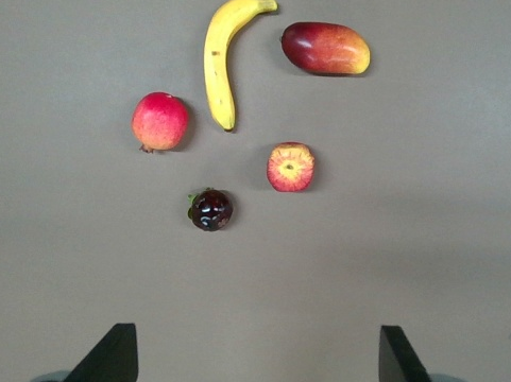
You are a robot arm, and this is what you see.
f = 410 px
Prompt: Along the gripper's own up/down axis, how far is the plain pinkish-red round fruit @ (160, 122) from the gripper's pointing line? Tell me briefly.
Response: Around 12.0 cm up, I think.

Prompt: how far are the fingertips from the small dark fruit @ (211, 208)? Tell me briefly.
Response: Roughly 42.9 cm.

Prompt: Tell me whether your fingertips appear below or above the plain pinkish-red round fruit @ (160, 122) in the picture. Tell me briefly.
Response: The fingertips appear below the plain pinkish-red round fruit @ (160, 122) in the picture.

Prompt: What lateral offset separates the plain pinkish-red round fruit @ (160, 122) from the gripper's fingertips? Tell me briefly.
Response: It's 15.5 cm to the left.

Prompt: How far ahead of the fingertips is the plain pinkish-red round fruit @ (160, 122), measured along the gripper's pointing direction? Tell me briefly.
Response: Approx. 39.8 cm.

